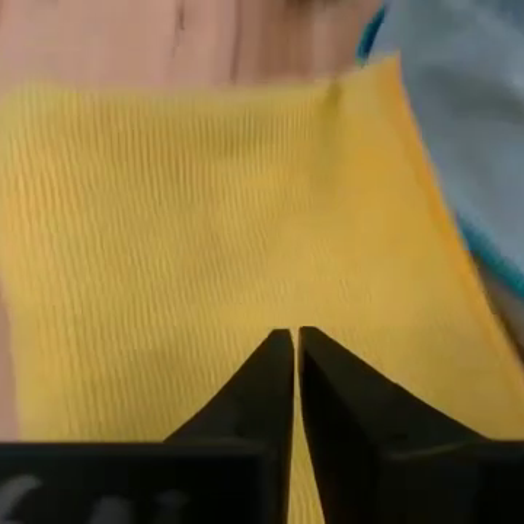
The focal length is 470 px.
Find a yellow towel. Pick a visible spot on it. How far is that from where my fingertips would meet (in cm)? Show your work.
Where the fingertips would meet: at (292, 349), depth ≈ 11.0 cm
Yellow towel: at (210, 217), depth ≈ 16.0 cm
Ahead = object depth - fingertip depth = 16.0 - 11.0 = 5.0 cm
Right of the fingertips ≈ -2.3 cm
Down from the fingertips ≈ -3.6 cm
Total distance = √(ahead² + right² + down²) = √(5.0² + (-2.3)² + (-3.6)²) = 6.6 cm
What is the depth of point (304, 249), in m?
0.17
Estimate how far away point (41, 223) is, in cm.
14.0
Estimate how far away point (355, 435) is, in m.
0.07
